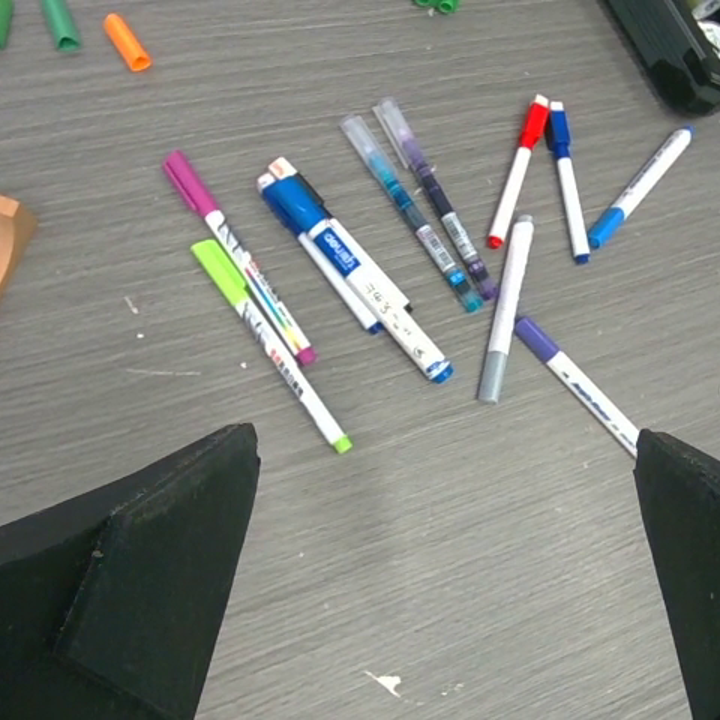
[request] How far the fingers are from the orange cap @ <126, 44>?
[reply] 348 mm.
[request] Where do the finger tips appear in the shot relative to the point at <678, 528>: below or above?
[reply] Above.
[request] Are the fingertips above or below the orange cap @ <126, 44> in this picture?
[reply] Below.
